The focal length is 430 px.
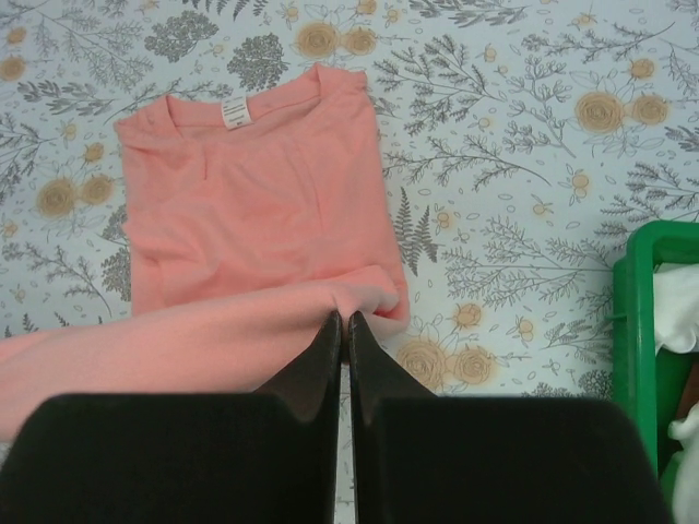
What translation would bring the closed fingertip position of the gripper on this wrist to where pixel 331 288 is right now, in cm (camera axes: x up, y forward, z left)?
(1.1, 0.3, 0.5)

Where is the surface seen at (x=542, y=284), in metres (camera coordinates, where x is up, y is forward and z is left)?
(-0.014, 0.340, -0.153)

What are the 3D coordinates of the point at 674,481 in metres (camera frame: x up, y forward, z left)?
(-0.135, 0.267, -0.204)

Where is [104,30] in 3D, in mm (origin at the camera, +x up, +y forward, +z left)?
(242, 433, 251)

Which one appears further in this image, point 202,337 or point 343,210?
point 343,210

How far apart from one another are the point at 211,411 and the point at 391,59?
0.416m

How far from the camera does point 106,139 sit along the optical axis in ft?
1.337

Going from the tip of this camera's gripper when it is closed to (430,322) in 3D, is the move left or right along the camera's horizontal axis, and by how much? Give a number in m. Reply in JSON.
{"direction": "right", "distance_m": 0.066}

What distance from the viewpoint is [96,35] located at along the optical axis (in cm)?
43.3

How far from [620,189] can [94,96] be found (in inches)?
19.31

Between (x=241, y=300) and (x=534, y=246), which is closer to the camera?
(x=241, y=300)

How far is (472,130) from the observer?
1.218 ft

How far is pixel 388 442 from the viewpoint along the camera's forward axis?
33mm

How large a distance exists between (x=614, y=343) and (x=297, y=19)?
0.399m

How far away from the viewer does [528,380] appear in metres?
0.327

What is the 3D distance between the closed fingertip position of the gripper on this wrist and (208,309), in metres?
0.060

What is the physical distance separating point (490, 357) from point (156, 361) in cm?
24.7

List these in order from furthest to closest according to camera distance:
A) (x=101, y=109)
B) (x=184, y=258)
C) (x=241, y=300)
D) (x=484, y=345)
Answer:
(x=101, y=109) → (x=184, y=258) → (x=484, y=345) → (x=241, y=300)

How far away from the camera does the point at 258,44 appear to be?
0.411m

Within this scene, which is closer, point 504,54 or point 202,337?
point 202,337

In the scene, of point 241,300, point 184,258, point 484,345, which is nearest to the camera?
point 241,300

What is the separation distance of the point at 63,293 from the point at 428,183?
0.337 metres

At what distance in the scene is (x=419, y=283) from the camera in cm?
35.0

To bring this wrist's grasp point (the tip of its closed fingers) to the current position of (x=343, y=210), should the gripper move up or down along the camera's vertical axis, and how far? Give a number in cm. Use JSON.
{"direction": "up", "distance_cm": 6.6}

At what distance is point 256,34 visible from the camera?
16.28 inches

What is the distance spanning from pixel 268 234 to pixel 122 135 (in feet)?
0.561

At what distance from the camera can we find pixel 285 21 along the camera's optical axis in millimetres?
413
